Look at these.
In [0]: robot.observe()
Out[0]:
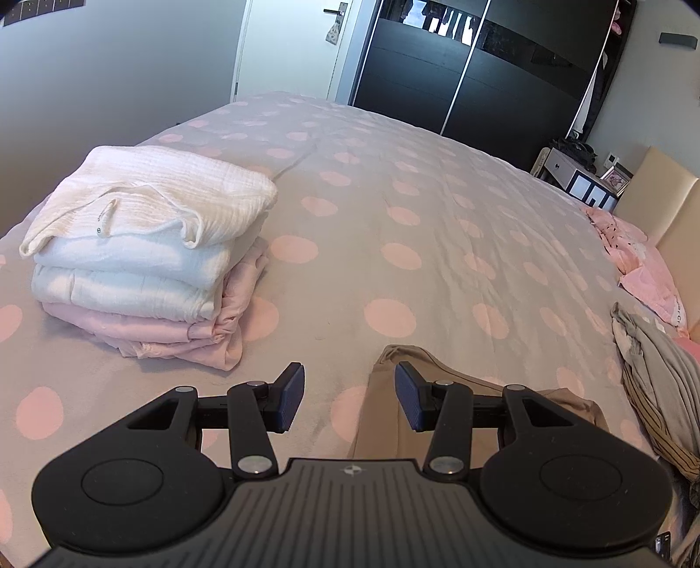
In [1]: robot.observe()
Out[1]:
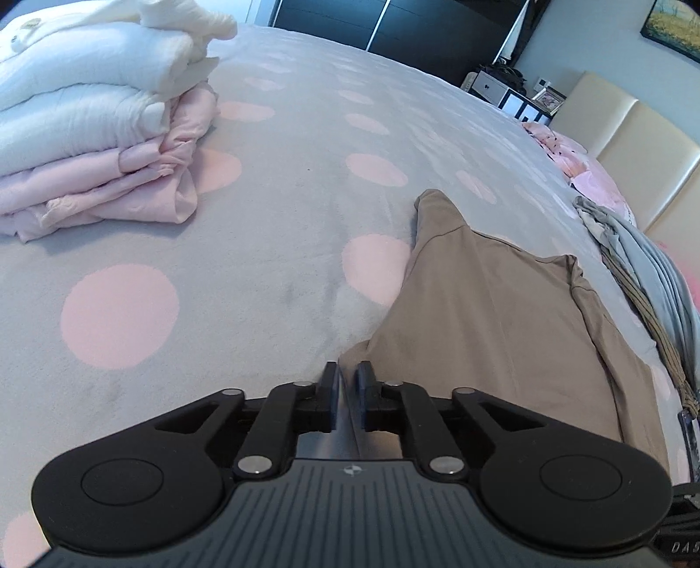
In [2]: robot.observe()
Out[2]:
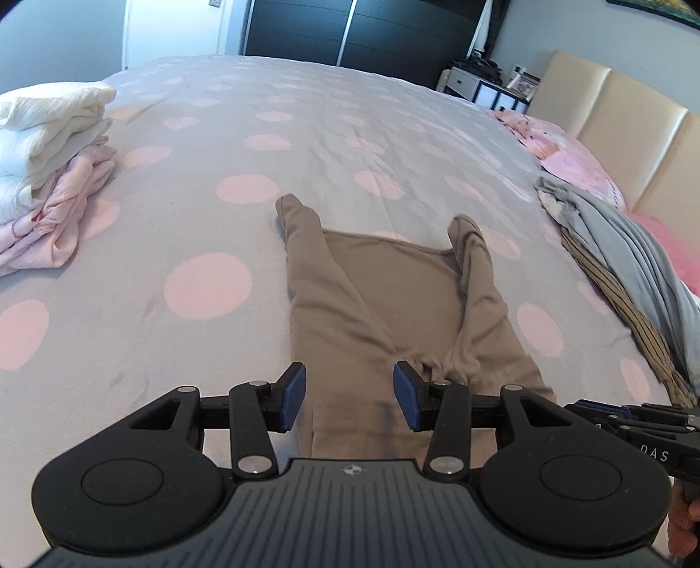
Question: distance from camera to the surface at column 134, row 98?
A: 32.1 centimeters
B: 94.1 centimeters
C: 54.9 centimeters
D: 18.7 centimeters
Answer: C: 54.9 centimeters

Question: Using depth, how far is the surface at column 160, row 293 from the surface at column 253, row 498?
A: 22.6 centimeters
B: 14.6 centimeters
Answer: A: 22.6 centimeters

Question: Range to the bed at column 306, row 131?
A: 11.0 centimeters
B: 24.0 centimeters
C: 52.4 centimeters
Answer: C: 52.4 centimeters

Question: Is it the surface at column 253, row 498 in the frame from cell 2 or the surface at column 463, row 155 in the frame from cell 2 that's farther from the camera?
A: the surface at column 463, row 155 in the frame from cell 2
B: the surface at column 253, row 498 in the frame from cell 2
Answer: A: the surface at column 463, row 155 in the frame from cell 2

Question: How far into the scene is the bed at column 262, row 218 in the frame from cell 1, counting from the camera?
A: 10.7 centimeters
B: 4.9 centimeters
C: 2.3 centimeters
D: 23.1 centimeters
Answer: D: 23.1 centimeters

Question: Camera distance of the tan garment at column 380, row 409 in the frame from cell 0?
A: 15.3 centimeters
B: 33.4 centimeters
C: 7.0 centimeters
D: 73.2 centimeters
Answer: B: 33.4 centimeters

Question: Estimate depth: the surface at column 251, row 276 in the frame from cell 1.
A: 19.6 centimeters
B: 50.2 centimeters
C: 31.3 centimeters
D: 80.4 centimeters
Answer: A: 19.6 centimeters

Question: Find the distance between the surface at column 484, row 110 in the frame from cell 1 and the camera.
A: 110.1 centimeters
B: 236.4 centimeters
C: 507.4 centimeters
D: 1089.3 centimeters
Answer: A: 110.1 centimeters

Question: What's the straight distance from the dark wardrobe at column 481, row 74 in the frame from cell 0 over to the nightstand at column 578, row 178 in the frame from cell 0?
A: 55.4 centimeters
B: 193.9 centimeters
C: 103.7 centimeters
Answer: C: 103.7 centimeters

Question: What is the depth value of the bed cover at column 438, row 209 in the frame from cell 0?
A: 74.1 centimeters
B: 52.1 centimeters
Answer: A: 74.1 centimeters

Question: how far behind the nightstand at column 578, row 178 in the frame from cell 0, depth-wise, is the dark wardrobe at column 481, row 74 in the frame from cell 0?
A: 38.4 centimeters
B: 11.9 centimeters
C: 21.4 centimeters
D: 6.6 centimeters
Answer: A: 38.4 centimeters

